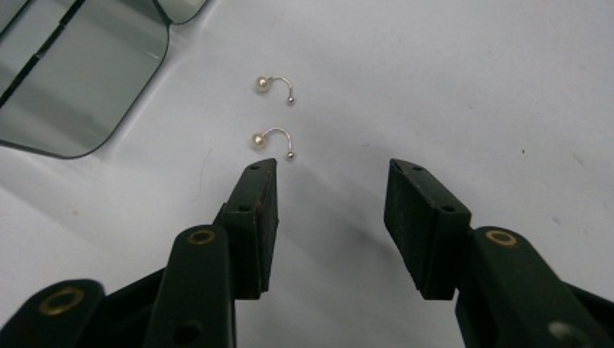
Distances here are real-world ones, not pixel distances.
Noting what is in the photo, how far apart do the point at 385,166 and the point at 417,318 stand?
0.057 m

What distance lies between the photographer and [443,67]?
0.129 m

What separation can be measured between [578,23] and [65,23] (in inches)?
7.39

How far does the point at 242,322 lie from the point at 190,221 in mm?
41

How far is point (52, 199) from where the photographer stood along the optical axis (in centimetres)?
11.6

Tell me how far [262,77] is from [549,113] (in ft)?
0.385

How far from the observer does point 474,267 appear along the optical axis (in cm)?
6.3

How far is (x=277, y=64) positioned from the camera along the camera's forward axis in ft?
0.415

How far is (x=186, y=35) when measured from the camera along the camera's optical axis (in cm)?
12.7

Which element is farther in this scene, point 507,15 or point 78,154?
point 507,15

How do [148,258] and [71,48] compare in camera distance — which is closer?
[71,48]

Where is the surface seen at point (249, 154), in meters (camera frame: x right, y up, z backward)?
(-0.022, 0.007, -0.121)

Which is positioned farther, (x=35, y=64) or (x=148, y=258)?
(x=148, y=258)

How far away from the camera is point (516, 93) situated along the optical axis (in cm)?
12.9

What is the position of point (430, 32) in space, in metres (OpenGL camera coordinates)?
(0.052, 0.059, -0.131)

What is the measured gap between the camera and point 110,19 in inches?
3.82

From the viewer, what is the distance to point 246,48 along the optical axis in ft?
0.417

